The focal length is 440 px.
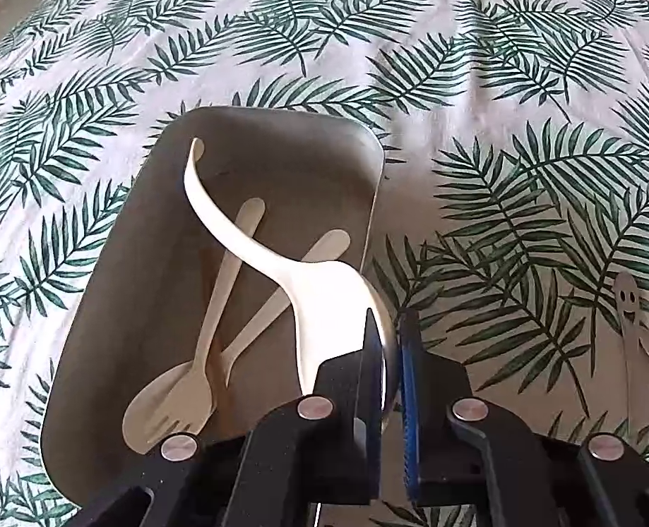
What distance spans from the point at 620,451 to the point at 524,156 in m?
0.239

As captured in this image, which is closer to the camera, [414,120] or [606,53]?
[414,120]

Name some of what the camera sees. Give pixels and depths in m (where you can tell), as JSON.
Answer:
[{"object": "grey tray", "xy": [125, 277], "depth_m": 0.204}, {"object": "cream fork", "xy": [280, 298]}, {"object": "cream spoon", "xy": [167, 397], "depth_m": 0.190}, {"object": "white ladle-like spoon", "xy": [330, 307], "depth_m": 0.155}]

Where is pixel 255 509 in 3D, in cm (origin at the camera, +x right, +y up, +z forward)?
(-1.2, -3.8, 5.9)

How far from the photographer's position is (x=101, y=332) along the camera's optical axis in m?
0.188

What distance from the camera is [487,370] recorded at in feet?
0.662

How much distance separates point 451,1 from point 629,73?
0.188 metres

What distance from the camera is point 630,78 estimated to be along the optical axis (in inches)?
11.64

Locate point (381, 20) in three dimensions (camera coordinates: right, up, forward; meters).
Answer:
(0.046, 0.217, 0.343)

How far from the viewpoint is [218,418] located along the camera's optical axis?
0.198m

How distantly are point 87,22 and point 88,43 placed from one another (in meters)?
0.061

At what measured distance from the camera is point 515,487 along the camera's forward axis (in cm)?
5.8

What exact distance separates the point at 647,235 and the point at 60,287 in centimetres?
37.9

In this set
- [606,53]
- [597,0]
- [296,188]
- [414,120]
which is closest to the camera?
[296,188]

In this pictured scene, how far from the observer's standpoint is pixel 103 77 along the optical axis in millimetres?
340

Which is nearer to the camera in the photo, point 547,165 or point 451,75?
point 547,165

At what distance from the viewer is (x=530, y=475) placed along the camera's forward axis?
2.37 inches

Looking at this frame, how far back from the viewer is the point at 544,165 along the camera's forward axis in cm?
25.7
